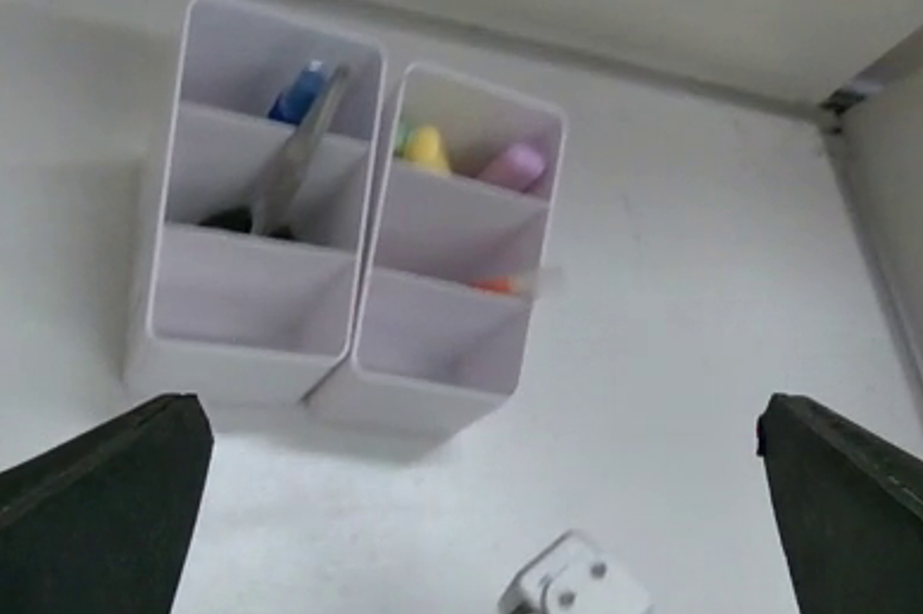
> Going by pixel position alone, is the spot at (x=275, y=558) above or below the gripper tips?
below
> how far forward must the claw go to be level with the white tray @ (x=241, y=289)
22.0 centimeters
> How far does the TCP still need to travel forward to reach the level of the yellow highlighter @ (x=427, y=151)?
28.0 centimeters
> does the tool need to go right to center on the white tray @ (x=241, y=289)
no
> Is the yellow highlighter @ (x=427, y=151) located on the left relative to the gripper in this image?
yes
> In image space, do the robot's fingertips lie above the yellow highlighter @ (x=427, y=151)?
no
